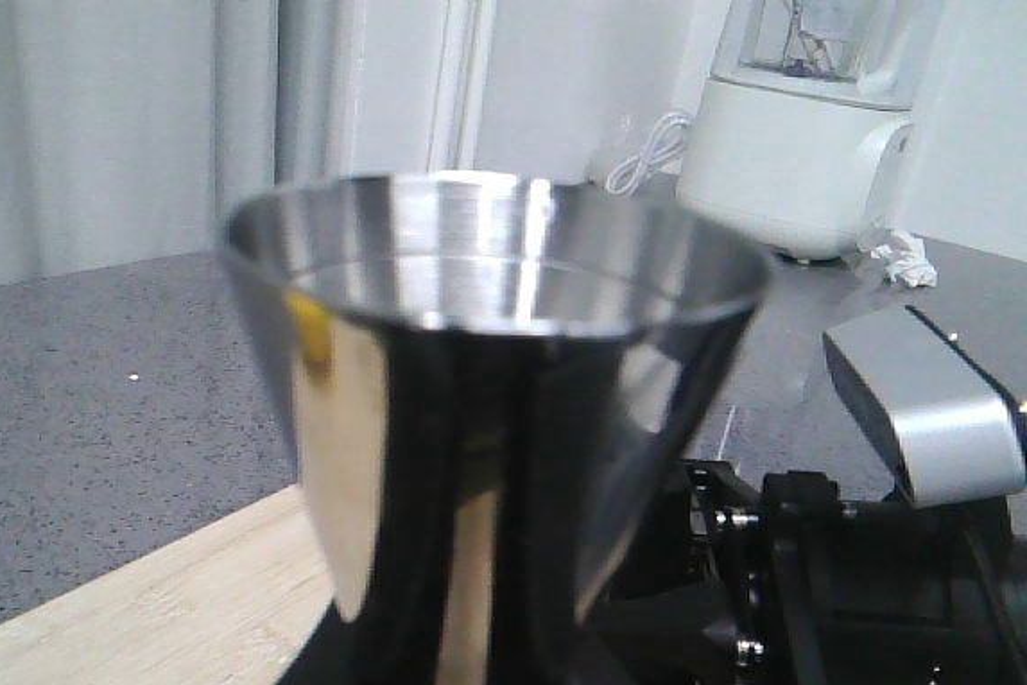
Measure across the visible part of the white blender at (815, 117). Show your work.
Actual size: about 20.3 cm
Endpoints: (705, 91), (908, 139)
Size in the image = sqrt((908 - 705)^2 + (139 - 91)^2) = 209 px
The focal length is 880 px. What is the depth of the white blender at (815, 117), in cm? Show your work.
Depth = focal length * actual size / size in the image = 880 * 20.3 / 209 = 85.5 cm
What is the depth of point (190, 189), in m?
0.673
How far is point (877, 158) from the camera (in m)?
0.872
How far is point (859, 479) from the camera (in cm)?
50.3
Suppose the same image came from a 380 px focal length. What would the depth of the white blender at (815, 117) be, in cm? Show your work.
Depth = focal length * actual size / size in the image = 380 * 20.3 / 209 = 36.9 cm
